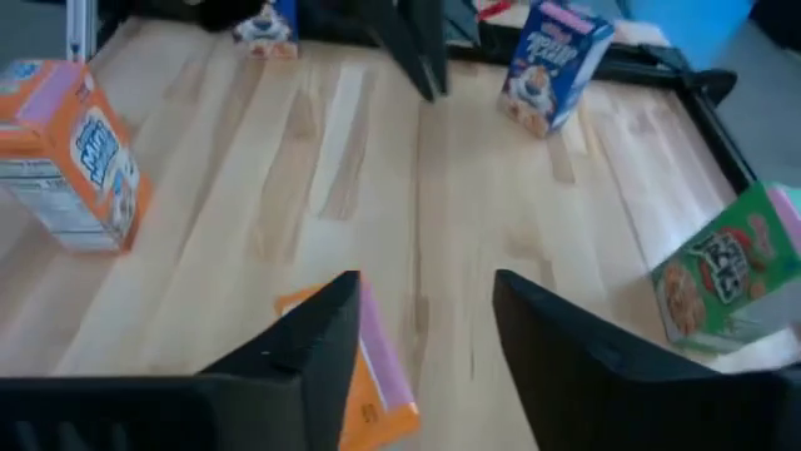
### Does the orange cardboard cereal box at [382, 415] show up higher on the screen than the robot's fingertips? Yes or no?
No.

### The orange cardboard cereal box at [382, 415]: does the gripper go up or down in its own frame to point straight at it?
It's down.

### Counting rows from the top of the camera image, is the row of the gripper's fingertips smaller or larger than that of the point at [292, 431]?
The row number is smaller for the gripper's fingertips.

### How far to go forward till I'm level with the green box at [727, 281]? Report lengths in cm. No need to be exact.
About 15 centimetres.

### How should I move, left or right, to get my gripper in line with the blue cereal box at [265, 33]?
left

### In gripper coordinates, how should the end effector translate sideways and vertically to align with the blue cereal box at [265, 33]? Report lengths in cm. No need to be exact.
Go 16 centimetres left and 10 centimetres up.

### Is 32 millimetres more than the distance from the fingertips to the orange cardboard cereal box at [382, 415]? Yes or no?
no

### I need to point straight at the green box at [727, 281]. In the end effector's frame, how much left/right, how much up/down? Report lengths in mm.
You'd move 217 millimetres right and 79 millimetres down.

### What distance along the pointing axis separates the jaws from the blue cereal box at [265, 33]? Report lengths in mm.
409 millimetres ahead.

